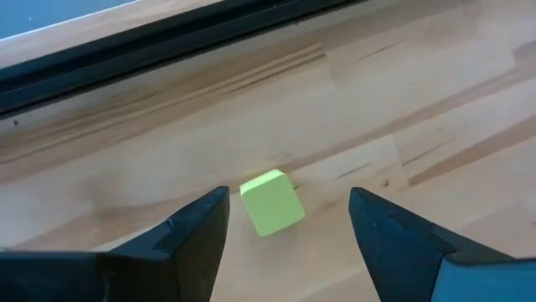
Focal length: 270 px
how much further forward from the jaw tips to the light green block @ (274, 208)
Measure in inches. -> ~1.7 inches
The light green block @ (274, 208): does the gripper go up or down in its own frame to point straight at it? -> down
